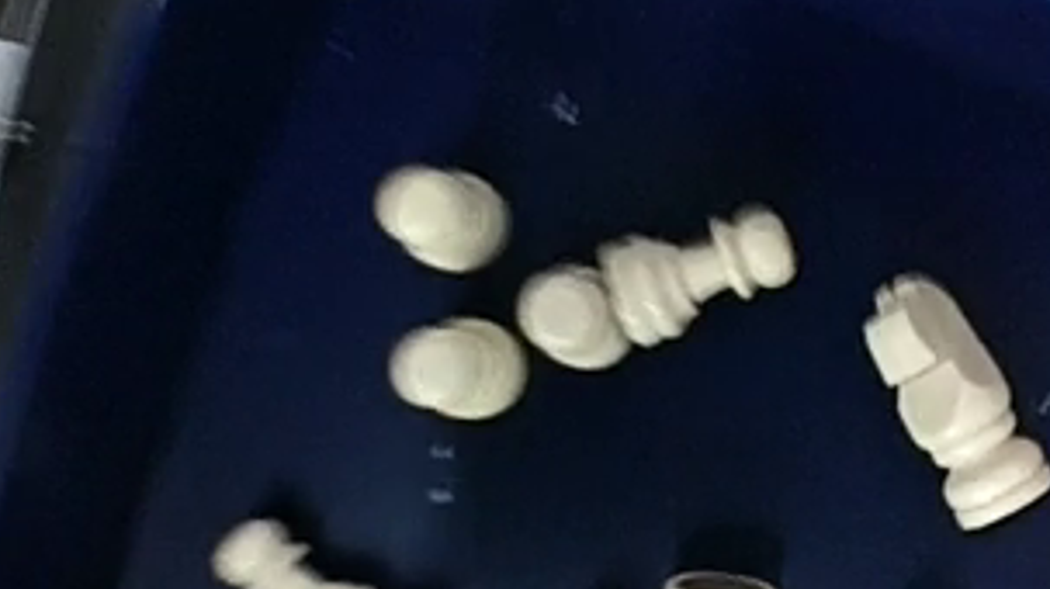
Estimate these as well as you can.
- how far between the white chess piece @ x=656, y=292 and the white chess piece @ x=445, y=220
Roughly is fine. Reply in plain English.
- The Euclidean distance from the white chess piece @ x=656, y=292 to the white chess piece @ x=445, y=220 measures 3 centimeters.
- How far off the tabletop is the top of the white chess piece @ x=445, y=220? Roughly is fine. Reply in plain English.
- Measured up from the tabletop, the highest point of the white chess piece @ x=445, y=220 is at 3 centimeters.
